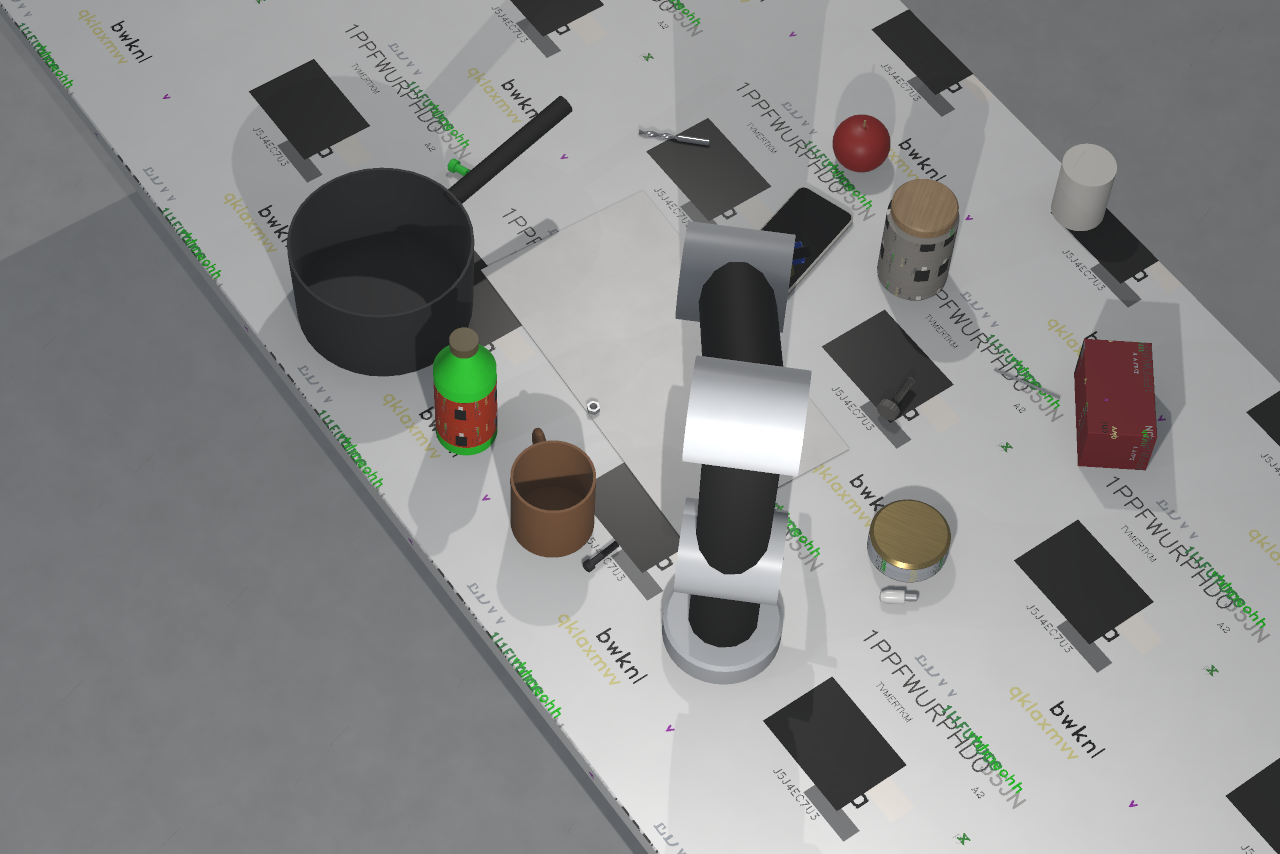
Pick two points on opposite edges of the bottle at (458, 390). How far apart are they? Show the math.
Real span ≈ 6.4 cm
Edges: (434, 391), (496, 390)
Span in the image = √((496 − 434)² + (391 − 390)²) = 62 px
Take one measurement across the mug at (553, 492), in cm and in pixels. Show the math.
Real span ≈ 12.2 cm
Edges: (553, 440), (553, 557)
Span in the image = 557 − 440 = 117 px
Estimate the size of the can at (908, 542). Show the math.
Real span ≈ 8.8 cm
Edges: (901, 580), (916, 500)
Span in the image = √((916 − 901)² + (580 − 500)²) = 81 px
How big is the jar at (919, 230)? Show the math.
Real span ≈ 14.1 cm
Edges: (906, 299), (930, 180)
Span in the image = √((930 − 906)² + (299 − 180)²) = 121 px
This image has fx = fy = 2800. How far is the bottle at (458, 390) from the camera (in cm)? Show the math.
Distance from the camera = focal length × real span / span in the image = 2800 × 6.4 / 62 = 289.0 cm
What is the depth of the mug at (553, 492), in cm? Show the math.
Distance from the camera = focal length × real span / span in the image = 2800 × 12.2 / 117 = 292.0 cm
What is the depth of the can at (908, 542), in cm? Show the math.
Distance from the camera = focal length × real span / span in the image = 2800 × 8.8 / 81 = 304.2 cm
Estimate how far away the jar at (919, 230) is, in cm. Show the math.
Distance from the camera = focal length × real span / span in the image = 2800 × 14.1 / 121 = 326.3 cm
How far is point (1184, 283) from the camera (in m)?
4.091
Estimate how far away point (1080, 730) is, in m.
2.836
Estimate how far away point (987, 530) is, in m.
2.961
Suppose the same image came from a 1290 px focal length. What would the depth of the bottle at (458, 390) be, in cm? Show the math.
Distance from the camera = focal length × real span / span in the image = 1290 × 6.4 / 62 = 133.2 cm
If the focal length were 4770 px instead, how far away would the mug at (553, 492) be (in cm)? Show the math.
Distance from the camera = focal length × real span / span in the image = 4770 × 12.2 / 117 = 497.4 cm
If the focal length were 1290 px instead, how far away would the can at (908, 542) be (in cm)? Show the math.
Distance from the camera = focal length × real span / span in the image = 1290 × 8.8 / 81 = 140.1 cm
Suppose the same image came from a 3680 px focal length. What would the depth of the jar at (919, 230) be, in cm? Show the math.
Distance from the camera = focal length × real span / span in the image = 3680 × 14.1 / 121 = 428.8 cm
